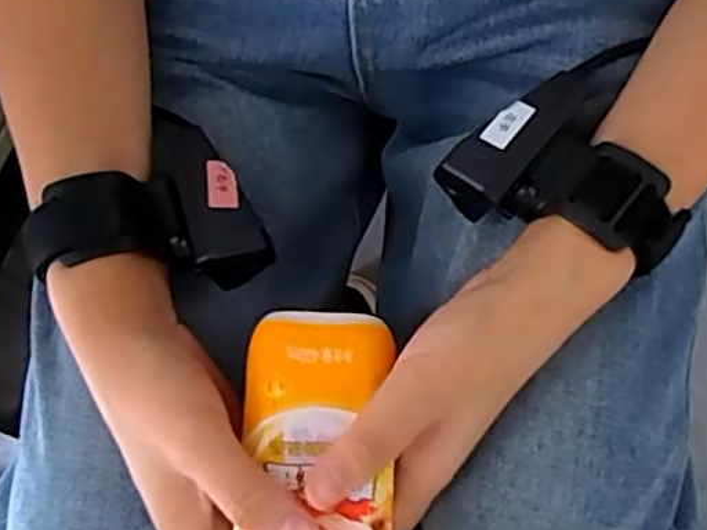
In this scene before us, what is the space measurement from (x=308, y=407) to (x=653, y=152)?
167 millimetres

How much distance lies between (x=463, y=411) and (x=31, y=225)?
0.182 m

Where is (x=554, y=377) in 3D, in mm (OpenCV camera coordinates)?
(83, 47, 323)

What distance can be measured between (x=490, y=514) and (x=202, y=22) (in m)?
0.265

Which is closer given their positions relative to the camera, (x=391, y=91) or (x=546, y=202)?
(x=546, y=202)

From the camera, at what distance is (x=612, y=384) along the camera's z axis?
1.052ft

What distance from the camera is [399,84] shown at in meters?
0.443

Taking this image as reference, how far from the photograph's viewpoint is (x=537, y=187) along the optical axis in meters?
0.328

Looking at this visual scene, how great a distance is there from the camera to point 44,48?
0.330 meters

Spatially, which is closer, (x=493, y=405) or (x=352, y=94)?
(x=493, y=405)

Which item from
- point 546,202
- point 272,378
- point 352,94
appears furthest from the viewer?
point 352,94

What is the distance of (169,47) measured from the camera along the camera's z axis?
39.7 cm

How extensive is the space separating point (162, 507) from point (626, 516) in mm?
179

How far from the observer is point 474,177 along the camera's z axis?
1.075ft

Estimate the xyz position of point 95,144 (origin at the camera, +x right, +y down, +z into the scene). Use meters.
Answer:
(-0.106, -0.049, 0.331)

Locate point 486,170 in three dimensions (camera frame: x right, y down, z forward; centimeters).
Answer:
(5.5, -3.9, 32.8)

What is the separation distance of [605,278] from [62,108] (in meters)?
0.228

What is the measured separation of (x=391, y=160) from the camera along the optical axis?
443mm

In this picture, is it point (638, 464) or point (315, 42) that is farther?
point (315, 42)

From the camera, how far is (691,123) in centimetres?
30.7

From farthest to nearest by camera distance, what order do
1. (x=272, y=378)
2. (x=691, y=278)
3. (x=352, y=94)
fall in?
(x=352, y=94) → (x=691, y=278) → (x=272, y=378)

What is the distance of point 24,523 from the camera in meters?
0.334
